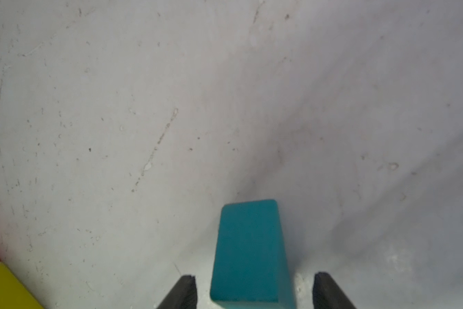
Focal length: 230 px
Measured from the fingertips in the gripper frame, the teal triangle @ (249, 257) lies 2 mm left, 5 mm up and 10 mm forward.
